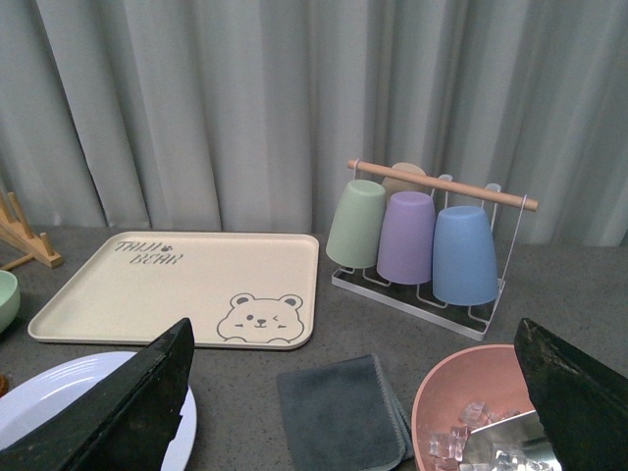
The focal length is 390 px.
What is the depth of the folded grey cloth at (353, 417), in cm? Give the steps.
Real span ~ 12.2 cm
Edge pixels: (285, 432), (401, 408)
Apparent span = sqrt((401 - 285)**2 + (432 - 408)**2) = 118 px
Depth = focal length * real span / apparent span = 390 * 12.2 / 118 = 40.3 cm
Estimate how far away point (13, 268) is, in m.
0.658
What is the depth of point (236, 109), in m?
0.642
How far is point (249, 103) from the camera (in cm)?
62.7
